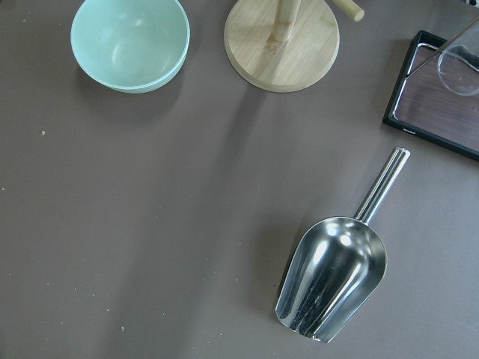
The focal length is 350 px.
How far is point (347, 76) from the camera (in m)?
0.450
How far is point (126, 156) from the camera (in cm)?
42.8
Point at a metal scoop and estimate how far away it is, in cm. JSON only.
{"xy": [338, 265], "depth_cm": 38.8}
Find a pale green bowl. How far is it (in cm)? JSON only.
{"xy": [130, 43], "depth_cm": 43.6}
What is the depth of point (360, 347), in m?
0.399
